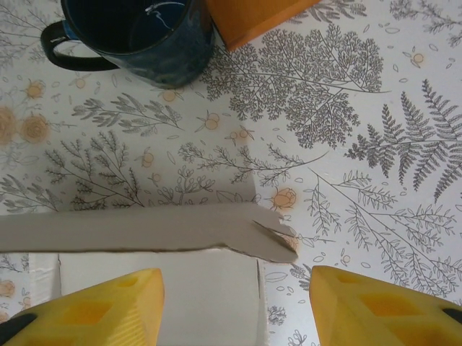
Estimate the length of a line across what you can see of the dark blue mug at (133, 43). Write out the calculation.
Real size ~ 12.3 cm
Endpoints: (41, 43), (213, 43)
Apparent size = 213 - 41 = 172 px
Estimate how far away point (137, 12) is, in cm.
24.4
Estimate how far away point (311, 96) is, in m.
0.244
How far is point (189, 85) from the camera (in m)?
0.256
